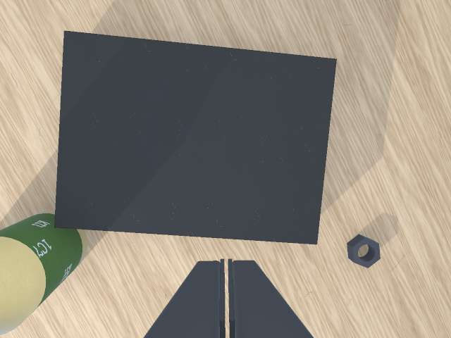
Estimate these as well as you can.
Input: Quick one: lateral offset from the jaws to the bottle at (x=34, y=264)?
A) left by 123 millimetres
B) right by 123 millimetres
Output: A)
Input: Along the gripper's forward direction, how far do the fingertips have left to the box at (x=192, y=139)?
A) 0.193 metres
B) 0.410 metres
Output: A)
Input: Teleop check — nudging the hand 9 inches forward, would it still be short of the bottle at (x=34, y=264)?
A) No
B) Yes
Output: A)
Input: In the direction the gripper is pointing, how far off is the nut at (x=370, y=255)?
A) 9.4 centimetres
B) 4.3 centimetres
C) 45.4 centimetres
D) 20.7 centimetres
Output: D)
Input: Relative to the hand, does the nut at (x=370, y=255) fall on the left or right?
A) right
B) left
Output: A)
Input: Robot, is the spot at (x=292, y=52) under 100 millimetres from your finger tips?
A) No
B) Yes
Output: A)
